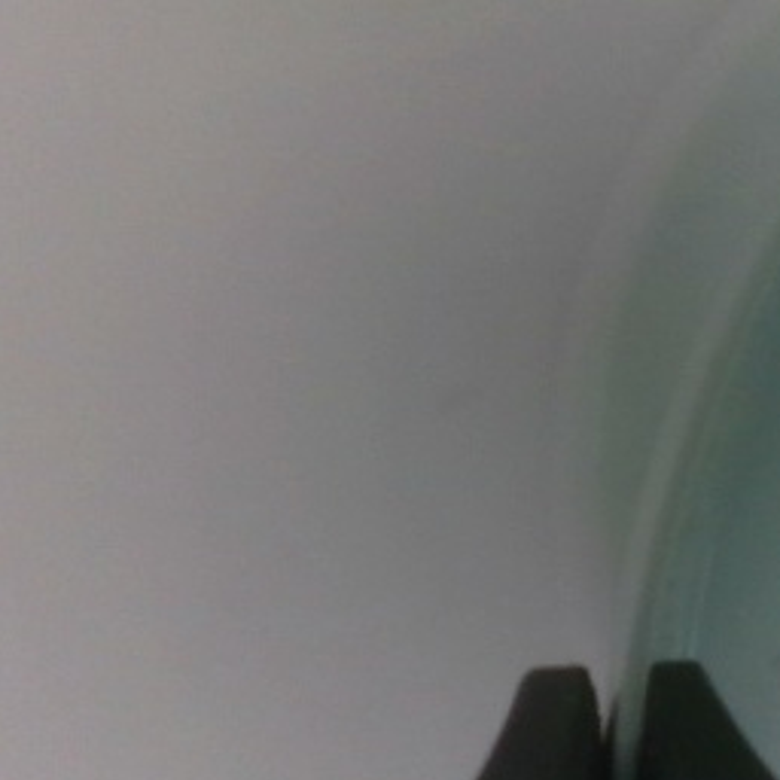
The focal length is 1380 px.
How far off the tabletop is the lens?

0.219 m

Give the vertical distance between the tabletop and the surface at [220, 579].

0.000 m

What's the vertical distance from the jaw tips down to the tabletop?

0.102 m

